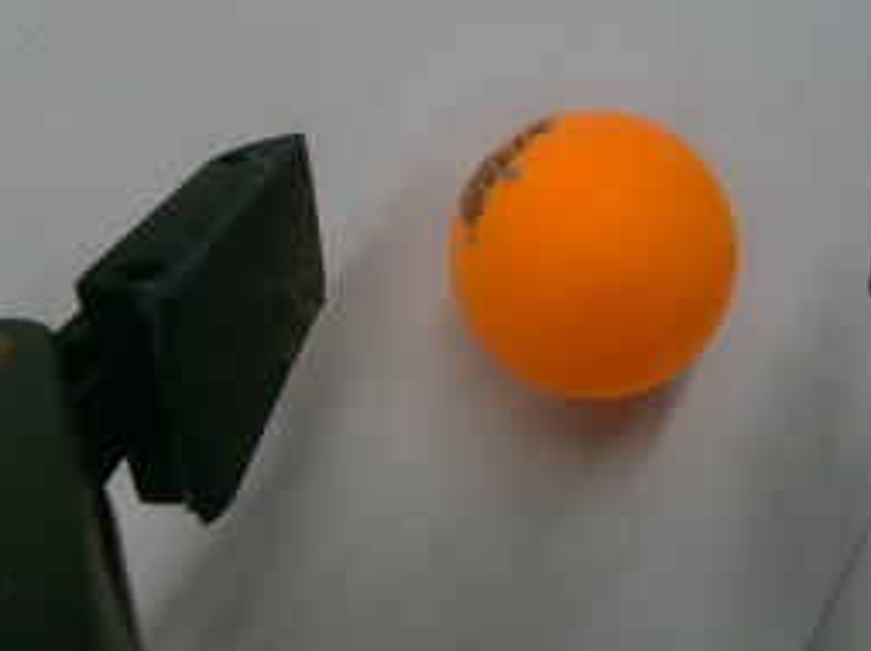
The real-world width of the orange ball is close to 37mm.
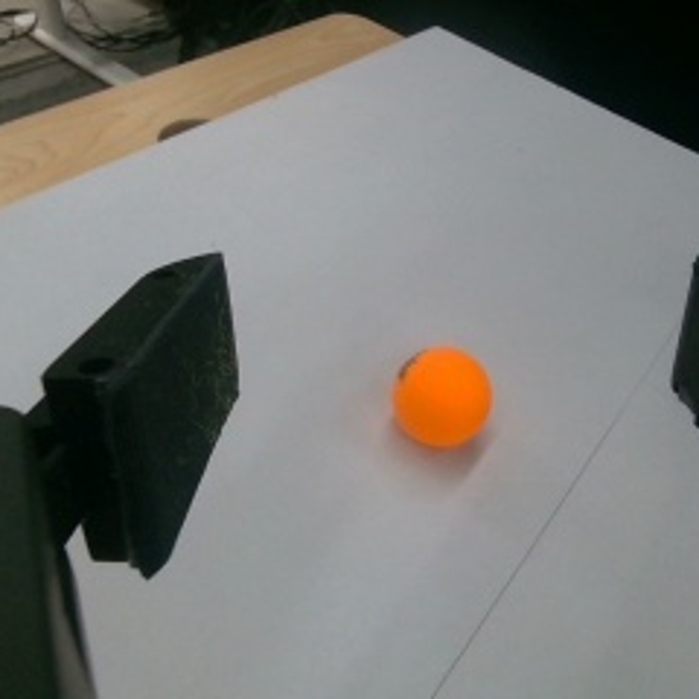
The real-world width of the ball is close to 40mm.
